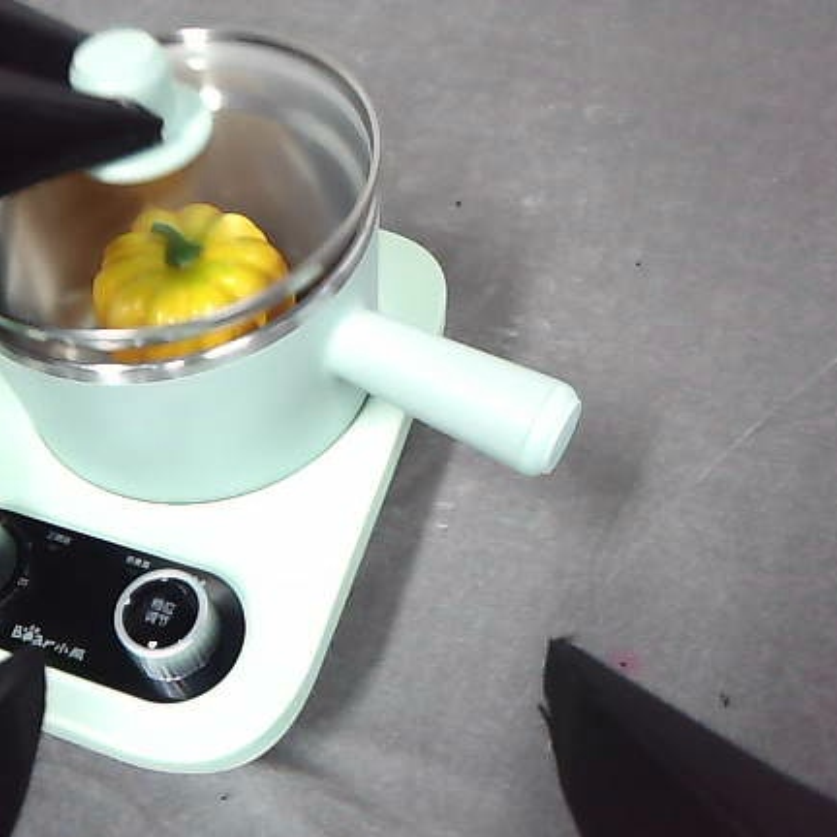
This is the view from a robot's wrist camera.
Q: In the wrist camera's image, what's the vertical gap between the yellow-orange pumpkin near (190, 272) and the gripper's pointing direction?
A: 0.7 inches up.
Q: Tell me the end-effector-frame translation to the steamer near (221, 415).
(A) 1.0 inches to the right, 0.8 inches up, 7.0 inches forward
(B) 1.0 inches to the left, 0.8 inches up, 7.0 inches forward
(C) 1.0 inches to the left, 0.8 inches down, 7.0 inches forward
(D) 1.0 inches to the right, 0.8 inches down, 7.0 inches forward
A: C
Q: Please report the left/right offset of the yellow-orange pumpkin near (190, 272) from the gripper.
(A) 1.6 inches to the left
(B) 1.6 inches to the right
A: A
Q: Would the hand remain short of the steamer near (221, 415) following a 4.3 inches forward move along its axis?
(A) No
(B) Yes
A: B
